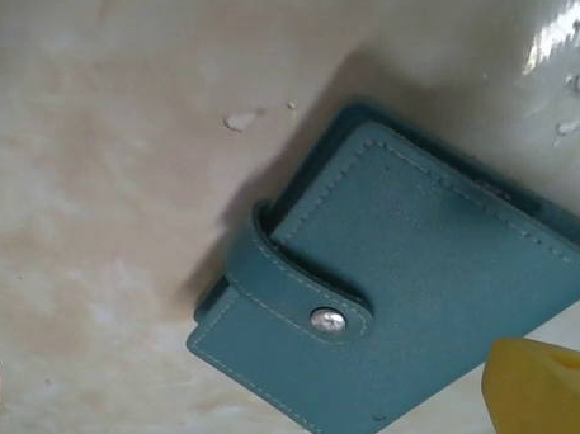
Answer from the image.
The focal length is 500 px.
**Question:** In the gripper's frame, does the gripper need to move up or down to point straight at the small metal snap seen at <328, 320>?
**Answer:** down

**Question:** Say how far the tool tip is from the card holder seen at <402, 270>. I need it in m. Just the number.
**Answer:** 0.053

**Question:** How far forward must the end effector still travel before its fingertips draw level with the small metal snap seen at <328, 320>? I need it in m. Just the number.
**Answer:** 0.035

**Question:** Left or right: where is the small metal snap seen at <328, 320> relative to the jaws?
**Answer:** right

